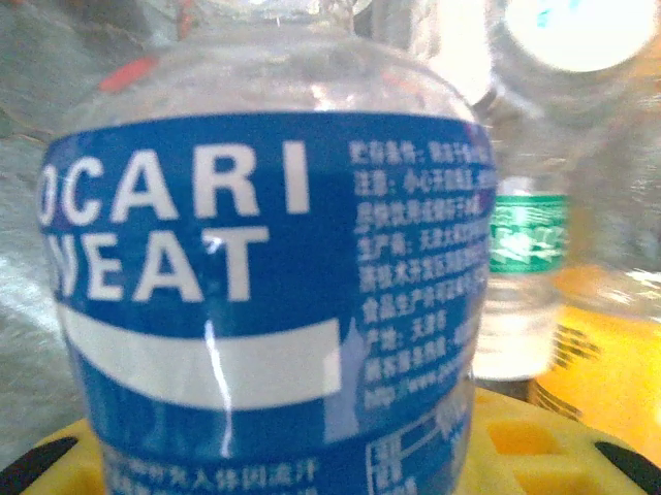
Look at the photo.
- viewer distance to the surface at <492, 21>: 135 mm
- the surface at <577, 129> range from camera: 147 mm
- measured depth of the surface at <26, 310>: 122 mm
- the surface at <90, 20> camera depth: 113 mm
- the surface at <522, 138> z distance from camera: 143 mm
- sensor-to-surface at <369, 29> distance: 127 mm
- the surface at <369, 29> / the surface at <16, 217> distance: 121 mm
